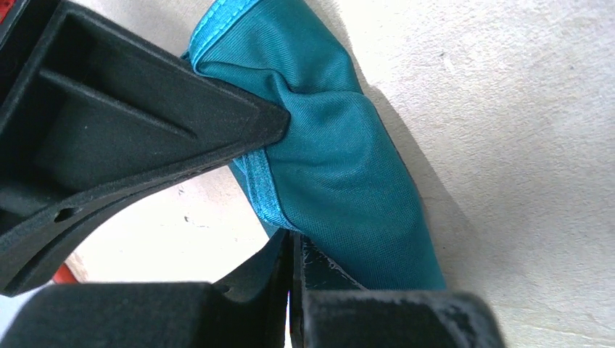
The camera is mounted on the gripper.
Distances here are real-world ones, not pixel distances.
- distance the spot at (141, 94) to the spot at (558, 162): 139 mm.
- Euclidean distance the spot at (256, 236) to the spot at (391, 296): 150 mm.
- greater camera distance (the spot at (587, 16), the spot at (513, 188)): The spot at (513, 188).
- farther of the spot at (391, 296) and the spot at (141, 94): The spot at (141, 94).
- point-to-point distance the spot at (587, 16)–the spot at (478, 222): 67 mm.
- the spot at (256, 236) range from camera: 177 mm.
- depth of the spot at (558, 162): 93 mm.
